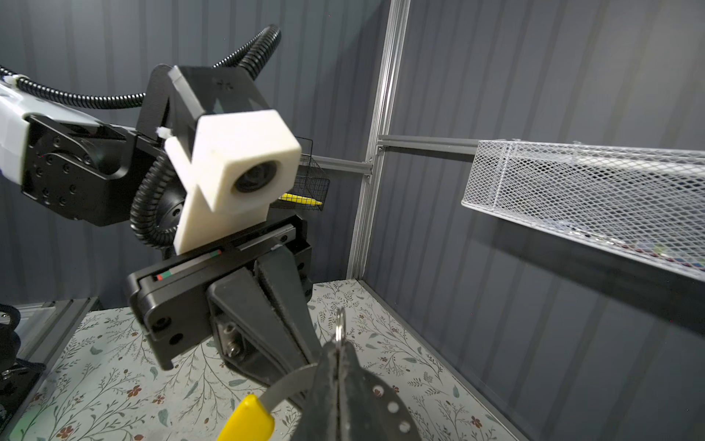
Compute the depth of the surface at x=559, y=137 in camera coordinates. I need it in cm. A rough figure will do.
It's 42 centimetres away.

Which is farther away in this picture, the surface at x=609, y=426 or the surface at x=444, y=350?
Farther: the surface at x=444, y=350

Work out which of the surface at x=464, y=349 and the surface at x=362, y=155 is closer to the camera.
The surface at x=464, y=349 is nearer the lens.

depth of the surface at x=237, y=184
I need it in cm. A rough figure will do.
Depth: 9 centimetres.

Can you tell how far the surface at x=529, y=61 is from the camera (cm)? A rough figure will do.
Somewhere near 46 centimetres.

